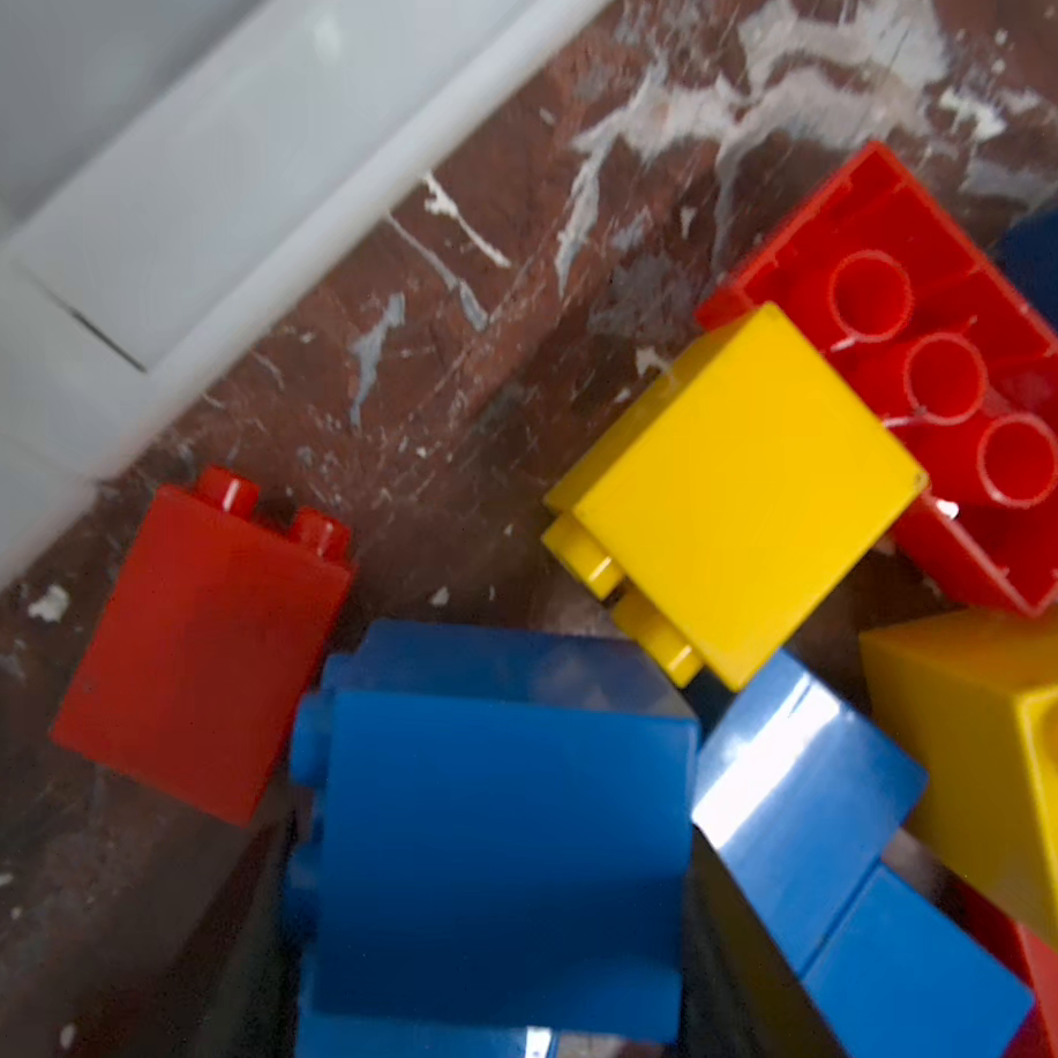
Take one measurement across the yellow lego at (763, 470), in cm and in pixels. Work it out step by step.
Actual size: about 4.4 cm
Endpoints: (614, 620), (847, 387)
Size in pixels = sqrt((847 - 614)^2 + (620 - 387)^2) = 330 px
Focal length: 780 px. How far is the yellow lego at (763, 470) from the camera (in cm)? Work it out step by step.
Depth = focal length * actual size / size in pixels = 780 * 4.4 / 330 = 10.4 cm
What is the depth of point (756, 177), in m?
0.140
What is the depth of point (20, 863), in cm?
12.7
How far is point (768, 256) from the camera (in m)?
0.115
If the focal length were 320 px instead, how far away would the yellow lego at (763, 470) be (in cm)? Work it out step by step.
Depth = focal length * actual size / size in pixels = 320 * 4.4 / 330 = 4.3 cm
